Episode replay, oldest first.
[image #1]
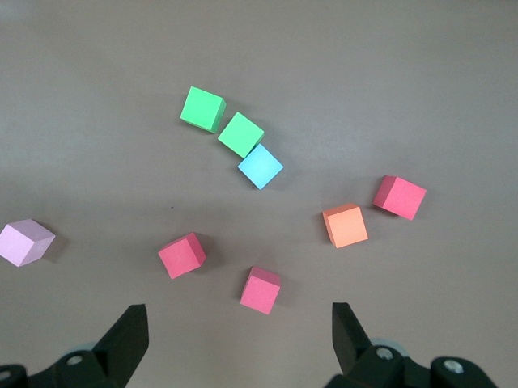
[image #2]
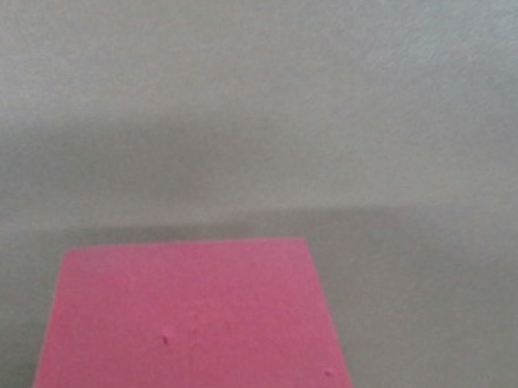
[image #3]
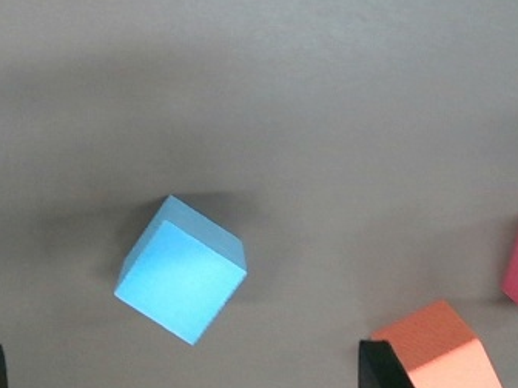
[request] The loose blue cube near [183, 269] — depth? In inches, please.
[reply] 14.4
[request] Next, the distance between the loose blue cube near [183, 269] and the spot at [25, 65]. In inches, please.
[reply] 6.7
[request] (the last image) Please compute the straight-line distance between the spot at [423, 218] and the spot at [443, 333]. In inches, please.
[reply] 3.1
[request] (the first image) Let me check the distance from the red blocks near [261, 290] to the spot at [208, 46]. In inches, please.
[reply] 18.6
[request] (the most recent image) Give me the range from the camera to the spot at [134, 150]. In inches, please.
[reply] 15.8
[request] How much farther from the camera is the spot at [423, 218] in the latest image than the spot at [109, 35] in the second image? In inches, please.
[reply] 8.7
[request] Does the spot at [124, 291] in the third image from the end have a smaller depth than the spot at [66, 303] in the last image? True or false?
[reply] False
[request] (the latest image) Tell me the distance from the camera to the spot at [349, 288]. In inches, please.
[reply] 17.4
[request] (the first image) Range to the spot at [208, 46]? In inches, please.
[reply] 23.7
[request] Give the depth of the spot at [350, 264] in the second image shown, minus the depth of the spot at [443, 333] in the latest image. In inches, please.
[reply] -7.5
